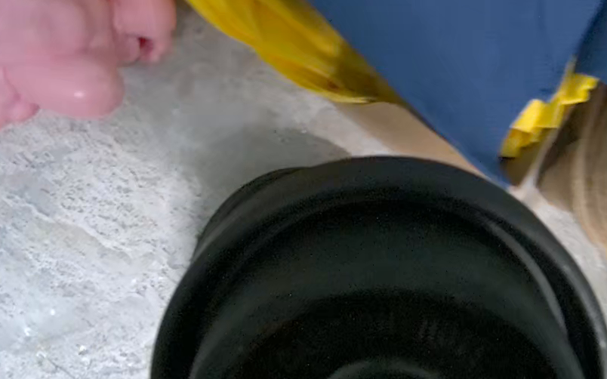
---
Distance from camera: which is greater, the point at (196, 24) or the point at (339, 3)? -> the point at (196, 24)
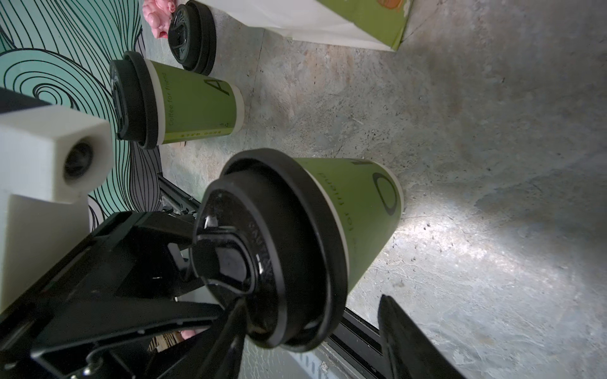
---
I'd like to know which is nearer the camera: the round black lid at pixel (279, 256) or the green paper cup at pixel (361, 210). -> the round black lid
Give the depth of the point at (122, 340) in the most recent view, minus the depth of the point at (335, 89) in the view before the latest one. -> -8.1 cm
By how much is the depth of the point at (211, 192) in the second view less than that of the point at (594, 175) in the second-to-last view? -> 10.1 cm
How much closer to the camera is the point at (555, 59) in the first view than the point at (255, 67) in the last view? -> 7.2 cm
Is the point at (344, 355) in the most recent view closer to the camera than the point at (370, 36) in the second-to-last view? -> no
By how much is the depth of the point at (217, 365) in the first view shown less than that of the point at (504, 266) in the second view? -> 4.7 cm
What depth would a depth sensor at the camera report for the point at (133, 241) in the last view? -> 14.1 cm
